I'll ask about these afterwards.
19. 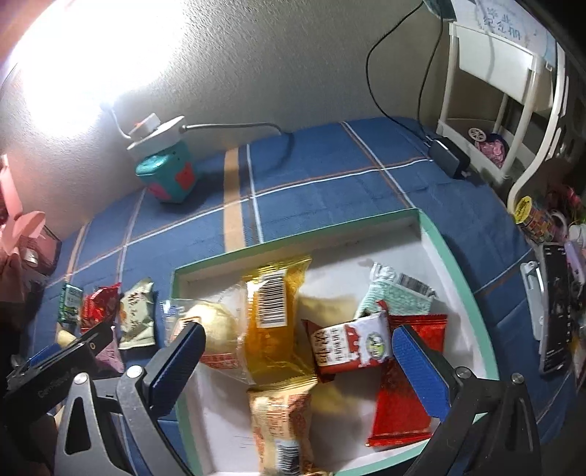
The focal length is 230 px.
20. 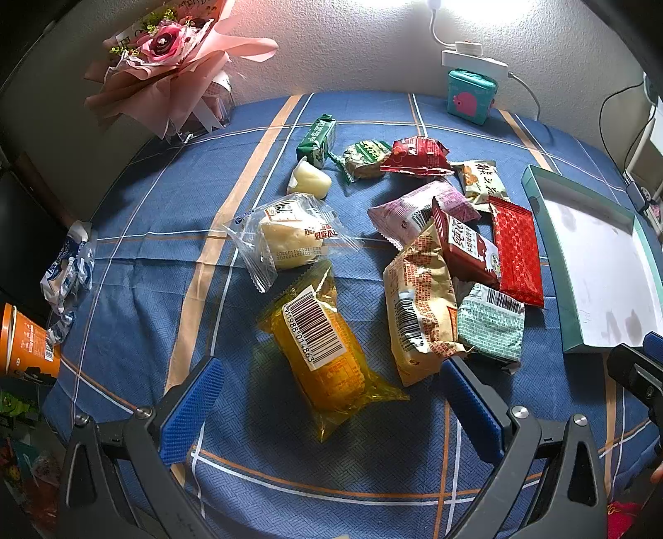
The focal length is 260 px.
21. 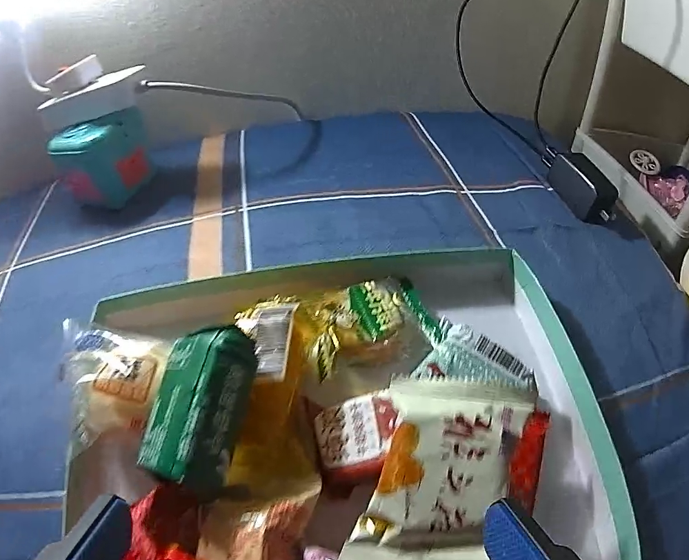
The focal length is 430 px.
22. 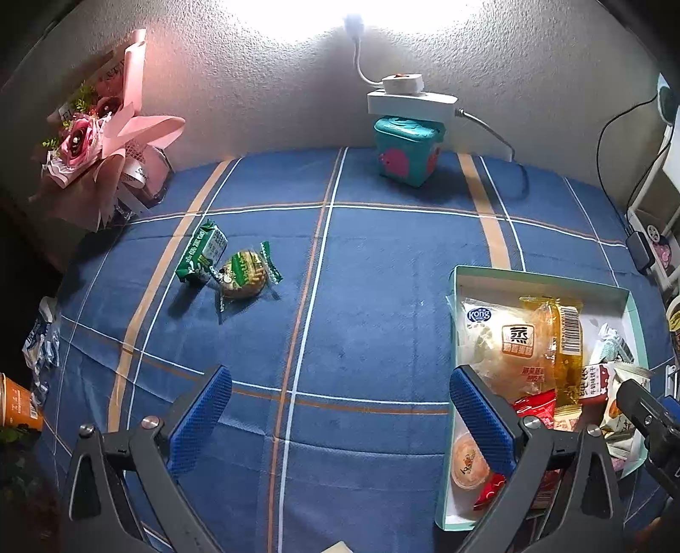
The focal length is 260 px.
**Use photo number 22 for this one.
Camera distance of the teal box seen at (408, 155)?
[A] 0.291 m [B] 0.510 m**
[A] 0.291 m

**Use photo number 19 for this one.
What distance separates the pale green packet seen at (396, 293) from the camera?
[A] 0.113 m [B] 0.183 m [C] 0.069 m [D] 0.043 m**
[B] 0.183 m

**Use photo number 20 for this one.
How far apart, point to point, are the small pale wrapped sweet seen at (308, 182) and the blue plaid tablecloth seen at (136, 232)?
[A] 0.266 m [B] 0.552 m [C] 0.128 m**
[A] 0.266 m

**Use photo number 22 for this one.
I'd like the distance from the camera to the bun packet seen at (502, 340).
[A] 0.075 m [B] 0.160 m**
[B] 0.160 m

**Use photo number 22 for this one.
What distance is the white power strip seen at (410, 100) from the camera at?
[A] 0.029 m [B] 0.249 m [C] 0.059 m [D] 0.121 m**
[B] 0.249 m

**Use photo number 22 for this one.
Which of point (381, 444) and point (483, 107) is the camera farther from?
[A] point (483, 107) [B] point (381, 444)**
[A] point (483, 107)

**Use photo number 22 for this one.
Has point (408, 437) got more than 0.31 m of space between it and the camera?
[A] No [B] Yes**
[A] No

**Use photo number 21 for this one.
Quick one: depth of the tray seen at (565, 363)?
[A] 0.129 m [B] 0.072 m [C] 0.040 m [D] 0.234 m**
[D] 0.234 m

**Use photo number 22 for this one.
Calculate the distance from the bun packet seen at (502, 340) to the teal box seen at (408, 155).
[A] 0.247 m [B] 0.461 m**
[A] 0.247 m

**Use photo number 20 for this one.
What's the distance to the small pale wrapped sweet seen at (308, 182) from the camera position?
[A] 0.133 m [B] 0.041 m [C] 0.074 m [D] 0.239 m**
[D] 0.239 m

